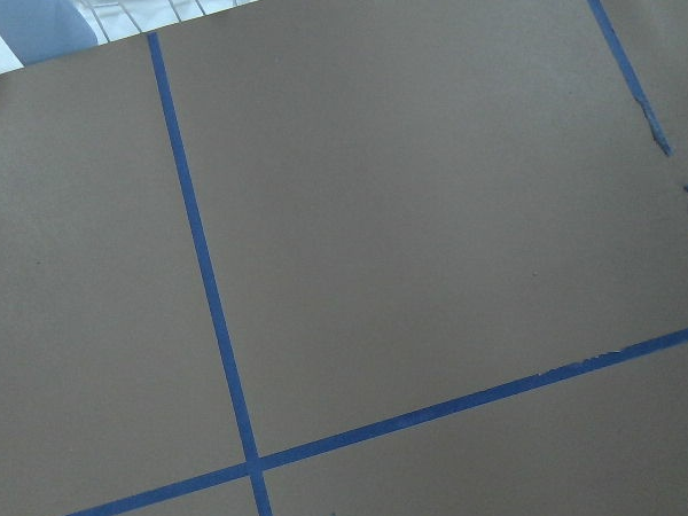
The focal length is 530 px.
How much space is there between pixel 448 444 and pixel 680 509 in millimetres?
176

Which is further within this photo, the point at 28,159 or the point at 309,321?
the point at 28,159

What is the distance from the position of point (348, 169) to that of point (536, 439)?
0.873 ft

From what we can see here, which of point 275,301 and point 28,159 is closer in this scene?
point 275,301

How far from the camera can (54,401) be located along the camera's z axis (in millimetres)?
427

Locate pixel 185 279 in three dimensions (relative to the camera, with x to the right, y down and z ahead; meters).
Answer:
(-0.133, 0.018, 0.447)

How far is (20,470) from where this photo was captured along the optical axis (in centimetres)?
41.6

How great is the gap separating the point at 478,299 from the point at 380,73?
220mm

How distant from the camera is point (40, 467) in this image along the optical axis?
41.7 cm

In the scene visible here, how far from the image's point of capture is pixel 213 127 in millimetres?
477

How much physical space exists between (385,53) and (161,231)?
0.842 feet

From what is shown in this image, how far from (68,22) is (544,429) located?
552mm

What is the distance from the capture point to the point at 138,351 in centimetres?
43.5

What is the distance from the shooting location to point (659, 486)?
40.1 centimetres

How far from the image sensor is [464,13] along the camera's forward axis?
0.494 metres

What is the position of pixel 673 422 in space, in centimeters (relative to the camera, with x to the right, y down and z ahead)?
(25.3, 12.7, 41.0)

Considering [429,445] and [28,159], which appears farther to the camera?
[28,159]

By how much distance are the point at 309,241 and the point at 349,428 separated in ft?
0.508

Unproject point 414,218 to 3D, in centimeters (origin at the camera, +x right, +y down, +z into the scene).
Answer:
(6.0, -3.4, 45.3)

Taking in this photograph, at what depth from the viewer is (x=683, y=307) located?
1.410ft

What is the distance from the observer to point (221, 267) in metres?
0.448
